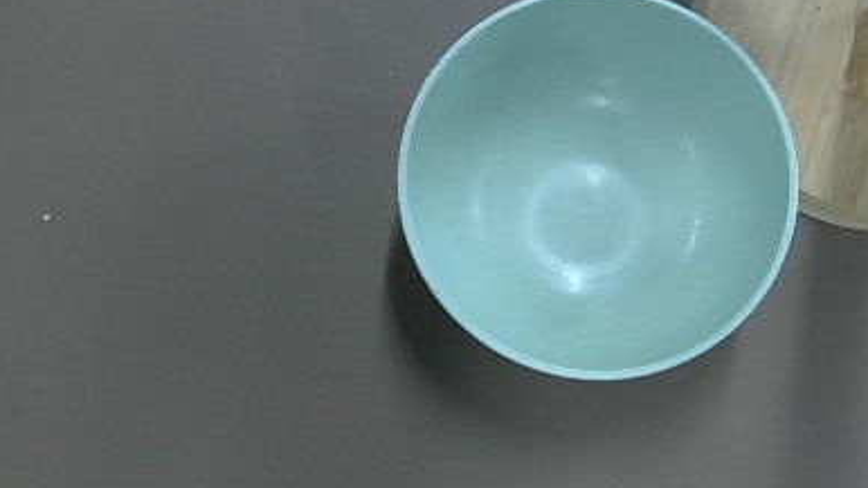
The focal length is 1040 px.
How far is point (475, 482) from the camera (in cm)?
38.8
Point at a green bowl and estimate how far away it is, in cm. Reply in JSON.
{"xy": [601, 163], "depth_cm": 39.5}
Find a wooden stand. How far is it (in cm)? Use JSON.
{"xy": [864, 50], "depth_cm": 39.5}
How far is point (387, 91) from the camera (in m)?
0.41
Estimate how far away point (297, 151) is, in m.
0.40
